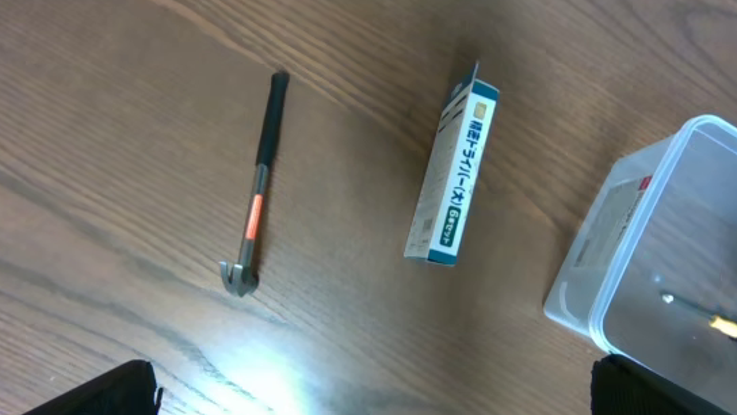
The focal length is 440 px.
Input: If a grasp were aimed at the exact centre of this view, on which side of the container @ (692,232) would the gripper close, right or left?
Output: left
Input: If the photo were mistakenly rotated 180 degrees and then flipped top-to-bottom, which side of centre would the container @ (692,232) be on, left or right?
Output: left
